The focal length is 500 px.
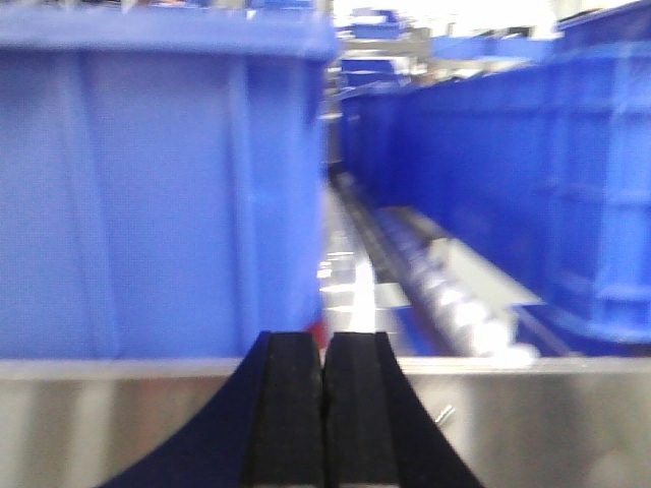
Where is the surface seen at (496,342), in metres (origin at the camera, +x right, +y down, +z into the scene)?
(0.118, 0.078, 0.327)

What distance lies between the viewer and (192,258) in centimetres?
22.5

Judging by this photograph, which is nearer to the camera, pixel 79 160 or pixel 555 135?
pixel 79 160

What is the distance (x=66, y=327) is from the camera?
0.229m

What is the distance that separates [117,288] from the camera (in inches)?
8.89

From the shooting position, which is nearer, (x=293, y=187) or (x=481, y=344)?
(x=293, y=187)

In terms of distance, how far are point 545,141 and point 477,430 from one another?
185 millimetres

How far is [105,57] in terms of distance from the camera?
0.640ft

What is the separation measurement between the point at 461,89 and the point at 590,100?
18.3 centimetres

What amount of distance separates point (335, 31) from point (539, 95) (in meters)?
0.172

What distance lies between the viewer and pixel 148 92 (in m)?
0.201

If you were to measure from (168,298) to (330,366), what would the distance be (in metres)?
0.151

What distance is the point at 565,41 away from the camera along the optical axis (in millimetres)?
1002

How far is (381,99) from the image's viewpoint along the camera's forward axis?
70.9 centimetres

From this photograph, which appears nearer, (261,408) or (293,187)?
(261,408)

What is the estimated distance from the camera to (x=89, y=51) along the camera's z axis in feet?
0.635

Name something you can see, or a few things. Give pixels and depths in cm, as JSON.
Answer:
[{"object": "blue box", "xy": [154, 194], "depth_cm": 21.4}, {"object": "steel rail", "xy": [549, 417], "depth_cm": 22.1}]

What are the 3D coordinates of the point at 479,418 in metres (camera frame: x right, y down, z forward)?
(0.072, 0.085, 0.219)
